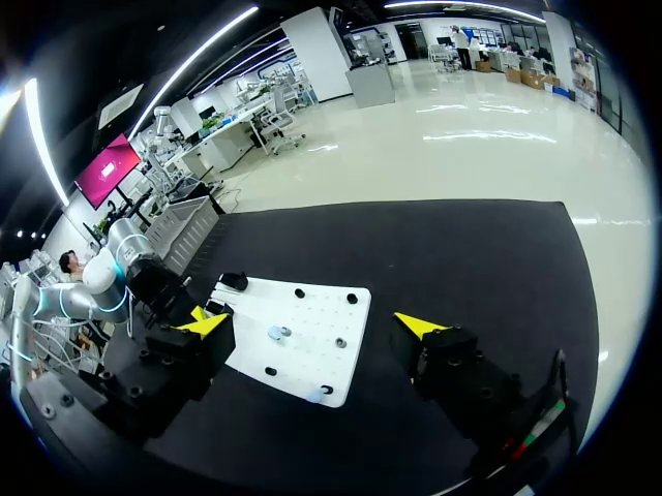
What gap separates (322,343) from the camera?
25.4cm

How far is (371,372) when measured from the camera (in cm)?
21.1

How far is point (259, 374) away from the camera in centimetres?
25.0

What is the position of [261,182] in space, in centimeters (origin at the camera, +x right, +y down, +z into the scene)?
(-70.5, -72.7, 255.8)

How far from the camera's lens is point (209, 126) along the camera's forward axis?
11.536 feet

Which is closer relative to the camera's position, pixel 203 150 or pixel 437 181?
pixel 437 181

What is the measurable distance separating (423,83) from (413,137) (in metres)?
2.94

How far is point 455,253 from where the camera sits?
26.4 centimetres

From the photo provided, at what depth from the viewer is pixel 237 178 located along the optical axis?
10.012 ft

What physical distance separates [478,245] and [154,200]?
2596 millimetres

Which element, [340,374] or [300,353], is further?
[300,353]

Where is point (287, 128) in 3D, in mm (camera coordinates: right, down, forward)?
(-631, -2254, 3925)

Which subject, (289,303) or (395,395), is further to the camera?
(289,303)

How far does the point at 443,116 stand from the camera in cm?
213.9

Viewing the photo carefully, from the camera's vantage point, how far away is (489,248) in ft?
0.80

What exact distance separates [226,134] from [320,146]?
6.540 ft

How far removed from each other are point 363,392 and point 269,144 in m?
3.81
